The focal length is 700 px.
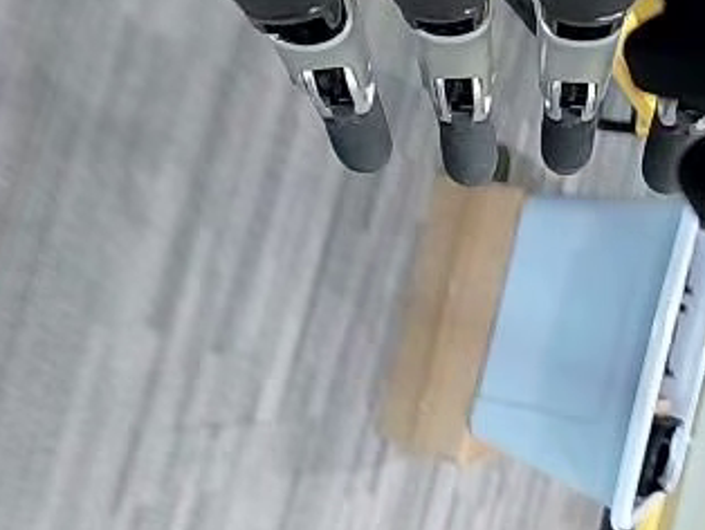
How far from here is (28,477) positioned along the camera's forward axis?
2.148 feet

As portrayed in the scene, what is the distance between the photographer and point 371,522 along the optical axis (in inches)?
41.18

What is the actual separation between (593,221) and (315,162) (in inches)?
13.33

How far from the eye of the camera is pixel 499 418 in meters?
0.887

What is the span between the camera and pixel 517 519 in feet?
4.799

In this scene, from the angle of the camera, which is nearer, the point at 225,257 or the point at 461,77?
the point at 461,77

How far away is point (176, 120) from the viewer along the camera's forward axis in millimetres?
688

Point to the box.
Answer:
[589, 355]

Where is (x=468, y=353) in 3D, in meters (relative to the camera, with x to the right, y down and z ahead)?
(0.153, 0.119, 0.925)

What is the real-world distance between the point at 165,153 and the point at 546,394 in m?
0.501

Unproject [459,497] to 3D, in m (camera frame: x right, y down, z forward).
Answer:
(0.190, 0.423, 1.241)

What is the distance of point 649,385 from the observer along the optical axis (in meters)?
0.744

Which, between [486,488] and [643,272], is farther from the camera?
[486,488]

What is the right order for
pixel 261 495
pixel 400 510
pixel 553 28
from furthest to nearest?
pixel 400 510 → pixel 261 495 → pixel 553 28

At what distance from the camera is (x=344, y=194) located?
864 millimetres

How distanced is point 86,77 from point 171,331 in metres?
0.239

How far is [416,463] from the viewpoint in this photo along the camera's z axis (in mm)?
1109

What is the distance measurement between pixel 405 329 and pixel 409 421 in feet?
0.425
